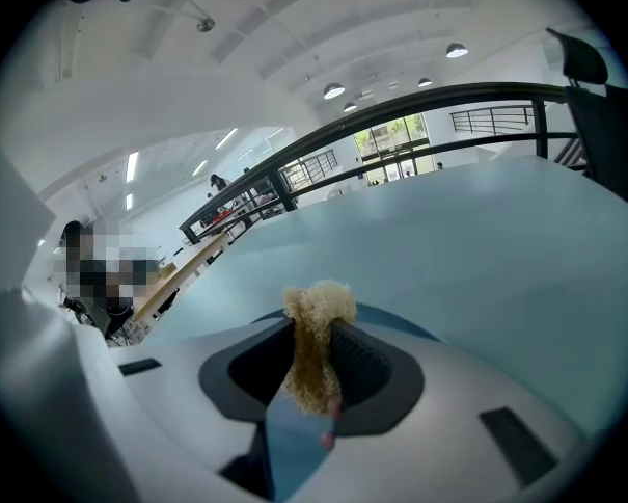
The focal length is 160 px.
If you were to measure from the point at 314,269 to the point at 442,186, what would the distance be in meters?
0.34

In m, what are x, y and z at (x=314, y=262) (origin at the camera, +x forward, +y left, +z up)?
(0.270, 0.000, -0.019)

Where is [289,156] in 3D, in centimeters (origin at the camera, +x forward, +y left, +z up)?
(67.2, 12.3, 46.6)

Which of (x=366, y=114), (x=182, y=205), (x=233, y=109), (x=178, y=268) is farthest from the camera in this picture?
(x=182, y=205)

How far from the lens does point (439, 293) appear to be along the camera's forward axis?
5.01 inches

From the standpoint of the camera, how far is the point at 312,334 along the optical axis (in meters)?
0.10

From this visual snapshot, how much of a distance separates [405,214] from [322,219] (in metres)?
0.21

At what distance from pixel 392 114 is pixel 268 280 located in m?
0.71

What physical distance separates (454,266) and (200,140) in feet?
19.91

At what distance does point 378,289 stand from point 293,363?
119mm

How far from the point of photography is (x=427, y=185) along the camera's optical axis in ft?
1.03

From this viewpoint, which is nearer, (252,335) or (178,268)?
(252,335)

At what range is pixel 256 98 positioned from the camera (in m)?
2.49

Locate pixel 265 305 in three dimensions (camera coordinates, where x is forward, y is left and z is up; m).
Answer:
(0.233, 0.076, -0.085)

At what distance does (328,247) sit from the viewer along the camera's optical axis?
287mm

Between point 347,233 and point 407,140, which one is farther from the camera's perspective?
point 407,140

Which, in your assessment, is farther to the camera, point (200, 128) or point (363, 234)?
point (200, 128)

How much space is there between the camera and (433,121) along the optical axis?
3.43 meters

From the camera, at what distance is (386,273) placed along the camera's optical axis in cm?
18.0

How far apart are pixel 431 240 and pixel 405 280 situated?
0.08 m

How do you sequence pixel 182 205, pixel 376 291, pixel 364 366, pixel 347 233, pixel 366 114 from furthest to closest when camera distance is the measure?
pixel 182 205 → pixel 366 114 → pixel 347 233 → pixel 376 291 → pixel 364 366

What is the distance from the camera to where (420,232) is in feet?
0.68

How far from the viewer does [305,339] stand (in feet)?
0.34
